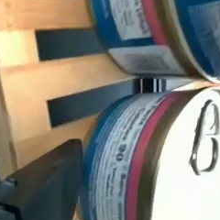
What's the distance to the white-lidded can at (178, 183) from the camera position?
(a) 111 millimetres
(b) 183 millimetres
a

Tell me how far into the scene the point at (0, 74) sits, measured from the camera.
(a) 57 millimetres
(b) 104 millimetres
b

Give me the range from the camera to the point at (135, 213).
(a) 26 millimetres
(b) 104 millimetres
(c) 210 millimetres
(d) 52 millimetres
b

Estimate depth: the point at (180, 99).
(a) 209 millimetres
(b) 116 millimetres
b

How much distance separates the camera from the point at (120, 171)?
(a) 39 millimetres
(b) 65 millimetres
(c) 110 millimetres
c

